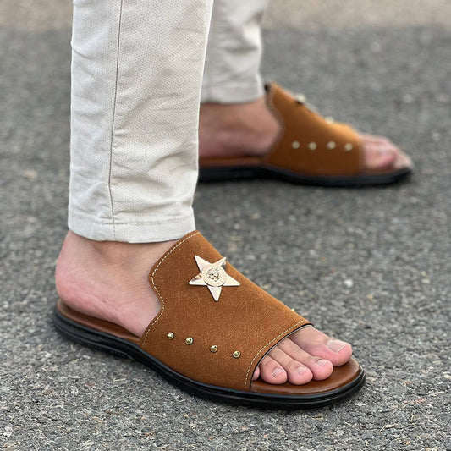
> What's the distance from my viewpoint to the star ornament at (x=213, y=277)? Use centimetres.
94.3 centimetres
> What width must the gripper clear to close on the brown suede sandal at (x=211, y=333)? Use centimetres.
11.3 centimetres
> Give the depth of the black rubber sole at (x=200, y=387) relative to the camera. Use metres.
0.930 metres
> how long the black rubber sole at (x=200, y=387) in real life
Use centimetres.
26.2 centimetres
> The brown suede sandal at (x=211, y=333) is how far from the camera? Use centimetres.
92.9 centimetres
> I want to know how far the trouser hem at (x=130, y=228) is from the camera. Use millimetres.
945 millimetres
